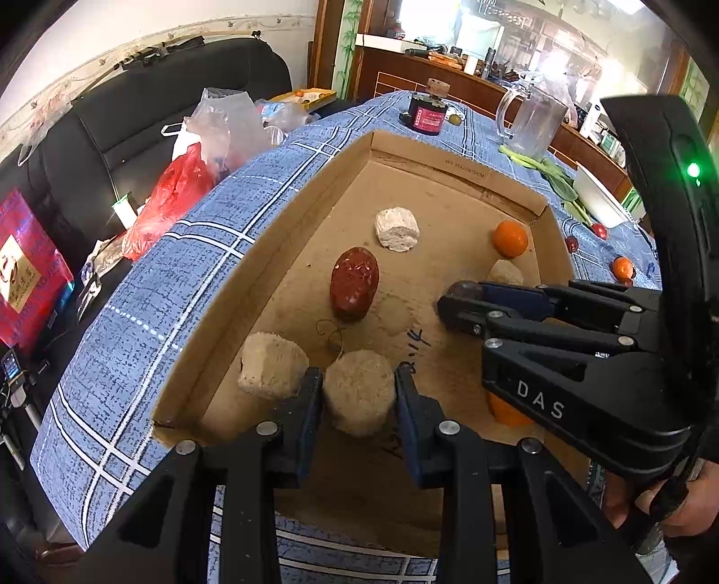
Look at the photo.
<question>Range to the shallow cardboard tray at <252, 279>?
(A) 10 cm (B) 14 cm (C) 20 cm</question>
<answer>(B) 14 cm</answer>
<question>What's the straight distance from the shallow cardboard tray at <252, 279> over to point <160, 195>?
(A) 26 cm (B) 51 cm (C) 14 cm (D) 98 cm</question>
<answer>(B) 51 cm</answer>
<question>Find the depth of point <211, 412>.
(A) 26 cm (B) 12 cm (C) 5 cm</question>
<answer>(B) 12 cm</answer>
<question>For point <532, 442> and point <566, 133>, which is farther from the camera?
(A) point <566, 133> (B) point <532, 442></question>
<answer>(A) point <566, 133></answer>
<question>From this vantage point, how far off is point <489, 438>?
(A) 13 cm (B) 6 cm</question>
<answer>(A) 13 cm</answer>
